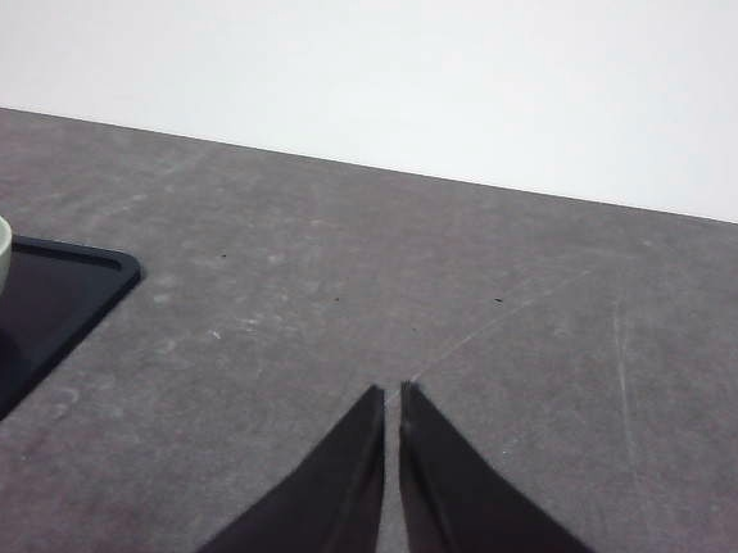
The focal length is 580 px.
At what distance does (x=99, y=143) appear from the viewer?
2.235 feet

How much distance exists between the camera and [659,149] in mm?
674

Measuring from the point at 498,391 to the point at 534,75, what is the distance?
0.434m

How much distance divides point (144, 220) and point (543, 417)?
1.214ft

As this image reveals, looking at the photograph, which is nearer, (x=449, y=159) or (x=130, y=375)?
(x=130, y=375)

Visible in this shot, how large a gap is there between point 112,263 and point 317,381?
7.49 inches

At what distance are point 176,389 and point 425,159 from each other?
0.475 meters

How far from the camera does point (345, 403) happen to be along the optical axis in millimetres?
339

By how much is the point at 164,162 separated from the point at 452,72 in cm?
34.1

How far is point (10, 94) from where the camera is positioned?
74.4cm

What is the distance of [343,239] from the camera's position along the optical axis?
21.07 inches

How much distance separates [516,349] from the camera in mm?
409

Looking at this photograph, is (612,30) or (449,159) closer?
(612,30)

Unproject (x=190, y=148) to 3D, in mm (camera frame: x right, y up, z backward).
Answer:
(-214, 154, -704)

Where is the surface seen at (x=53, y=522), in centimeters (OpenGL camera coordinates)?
(-13.3, -10.4, -25.3)

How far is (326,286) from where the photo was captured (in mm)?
454

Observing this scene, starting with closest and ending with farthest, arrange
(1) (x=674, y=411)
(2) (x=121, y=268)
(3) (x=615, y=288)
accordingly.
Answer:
(1) (x=674, y=411) → (2) (x=121, y=268) → (3) (x=615, y=288)

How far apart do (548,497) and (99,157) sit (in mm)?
567

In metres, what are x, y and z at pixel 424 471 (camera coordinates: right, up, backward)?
(0.008, -0.029, -0.088)

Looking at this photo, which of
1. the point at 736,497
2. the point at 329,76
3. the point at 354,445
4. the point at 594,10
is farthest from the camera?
the point at 329,76

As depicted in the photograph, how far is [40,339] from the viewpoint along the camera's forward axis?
0.352 meters

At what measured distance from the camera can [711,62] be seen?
24.55 inches
